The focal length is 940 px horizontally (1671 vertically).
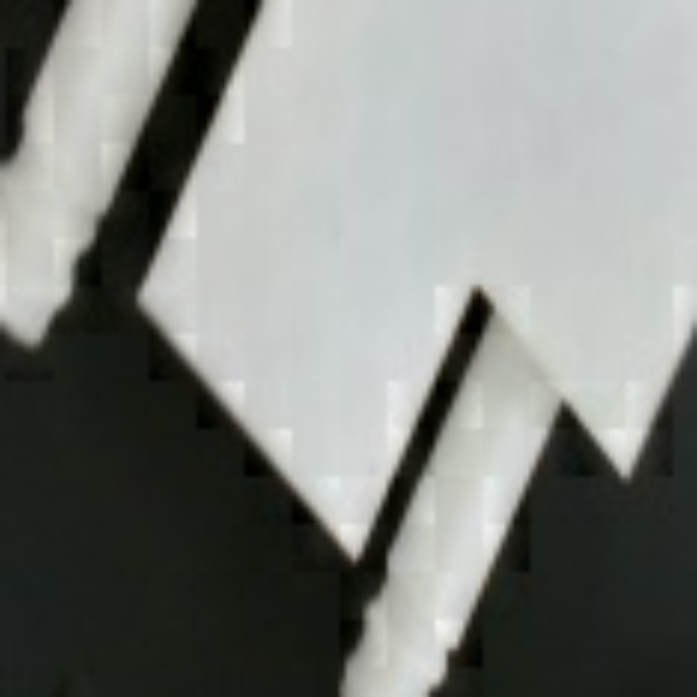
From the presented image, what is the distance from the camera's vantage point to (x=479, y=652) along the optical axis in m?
0.18

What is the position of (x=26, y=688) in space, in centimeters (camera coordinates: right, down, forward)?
(-5.7, 3.4, 17.6)

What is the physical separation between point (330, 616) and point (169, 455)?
3.4 cm

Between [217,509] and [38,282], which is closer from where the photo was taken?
[38,282]

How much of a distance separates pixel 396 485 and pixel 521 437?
0.098 feet

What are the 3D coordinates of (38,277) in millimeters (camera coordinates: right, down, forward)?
(-46, -6, 147)

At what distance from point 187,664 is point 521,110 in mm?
85

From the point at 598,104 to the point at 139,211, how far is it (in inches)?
3.14

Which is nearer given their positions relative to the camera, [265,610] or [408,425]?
[408,425]

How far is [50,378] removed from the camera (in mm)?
170

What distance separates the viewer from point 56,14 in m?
0.16

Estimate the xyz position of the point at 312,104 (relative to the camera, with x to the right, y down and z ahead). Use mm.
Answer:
(-5, -20, 136)

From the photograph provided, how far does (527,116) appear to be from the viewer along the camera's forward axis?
13.8 centimetres

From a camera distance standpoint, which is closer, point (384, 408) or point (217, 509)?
point (384, 408)

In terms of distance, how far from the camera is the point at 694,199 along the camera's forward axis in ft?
0.46

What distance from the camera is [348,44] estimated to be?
13.5 cm

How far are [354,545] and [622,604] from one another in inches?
2.54

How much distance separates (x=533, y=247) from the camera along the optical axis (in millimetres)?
140

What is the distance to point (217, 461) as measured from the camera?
6.83 inches

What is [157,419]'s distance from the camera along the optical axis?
172 mm
